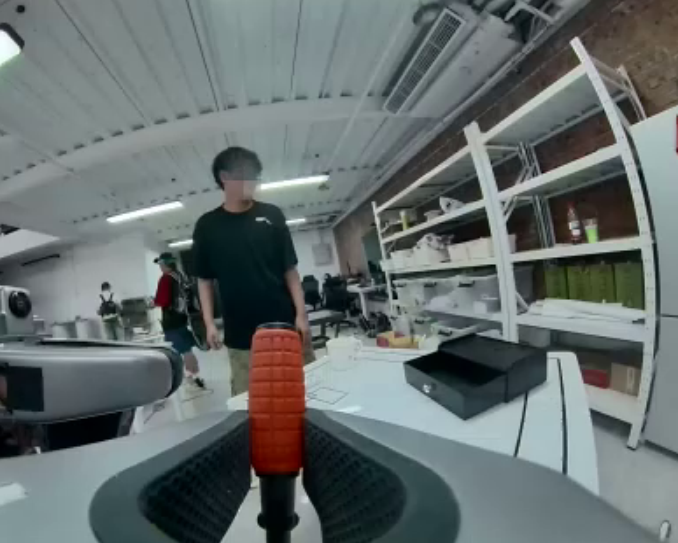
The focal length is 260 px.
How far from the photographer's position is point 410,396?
0.640 m

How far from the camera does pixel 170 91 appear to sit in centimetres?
178.3

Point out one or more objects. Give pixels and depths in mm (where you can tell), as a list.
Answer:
- black box (473, 372): 653 mm
- person (242, 282)
- handle (277, 398)

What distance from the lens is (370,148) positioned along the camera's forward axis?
4.029m

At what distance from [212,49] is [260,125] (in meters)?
0.959

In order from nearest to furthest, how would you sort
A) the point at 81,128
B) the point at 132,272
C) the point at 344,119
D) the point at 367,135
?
the point at 81,128 → the point at 344,119 → the point at 367,135 → the point at 132,272

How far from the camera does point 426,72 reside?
2008 mm

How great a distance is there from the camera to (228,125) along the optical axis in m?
2.319

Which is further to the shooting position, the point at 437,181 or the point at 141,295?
the point at 141,295

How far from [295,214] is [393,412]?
17.942 feet

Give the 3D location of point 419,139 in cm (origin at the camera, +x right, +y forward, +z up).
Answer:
(110.5, 334.8, 171.6)

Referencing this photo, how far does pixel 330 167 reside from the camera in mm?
4300

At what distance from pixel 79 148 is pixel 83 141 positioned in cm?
13.8

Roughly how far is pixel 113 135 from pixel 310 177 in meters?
2.637

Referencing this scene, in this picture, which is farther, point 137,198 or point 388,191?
point 388,191

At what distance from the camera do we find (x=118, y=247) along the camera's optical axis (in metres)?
4.129

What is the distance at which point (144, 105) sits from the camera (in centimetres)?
179.1

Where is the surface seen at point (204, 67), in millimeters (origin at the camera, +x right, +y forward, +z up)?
(-1010, 1672, 1703)
